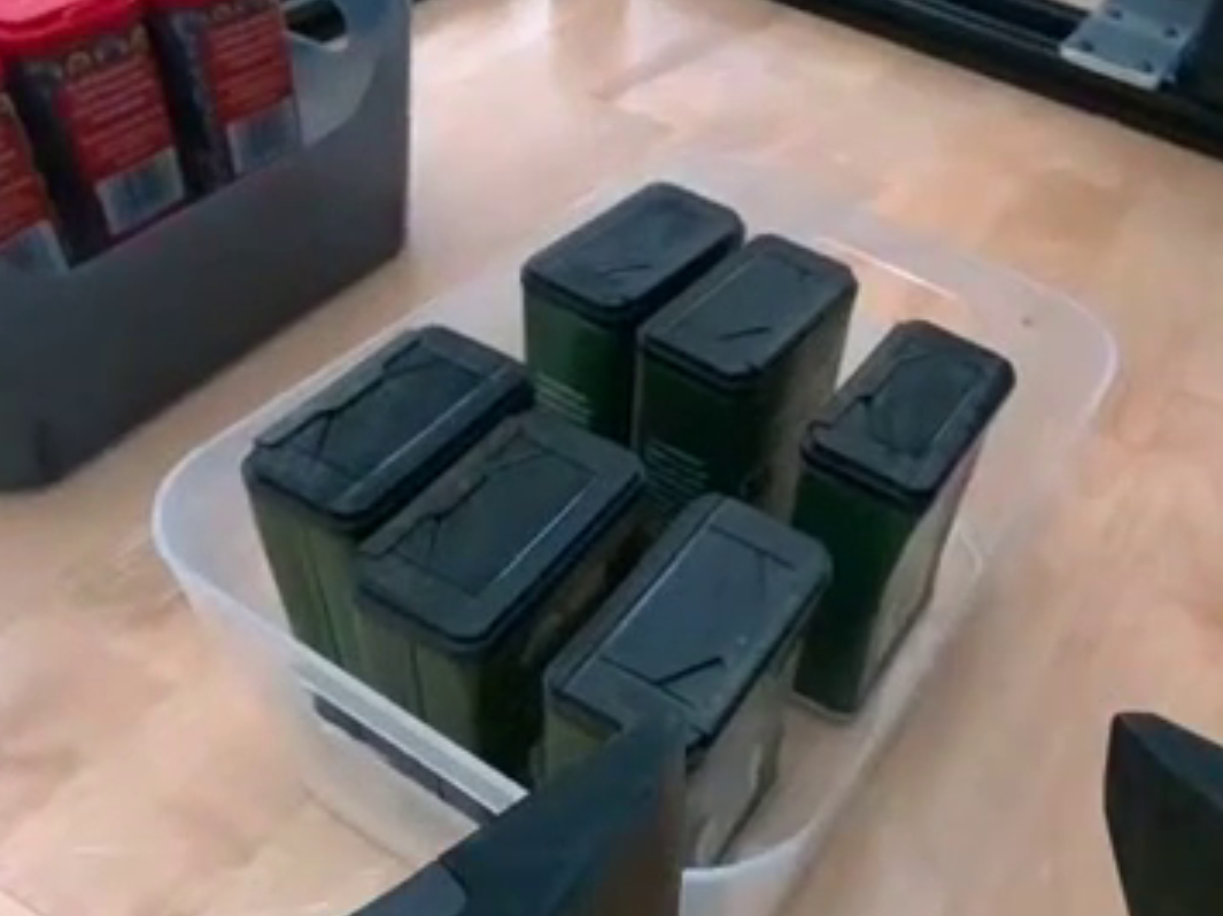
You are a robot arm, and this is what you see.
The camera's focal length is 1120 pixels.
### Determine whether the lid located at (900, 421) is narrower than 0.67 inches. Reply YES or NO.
NO

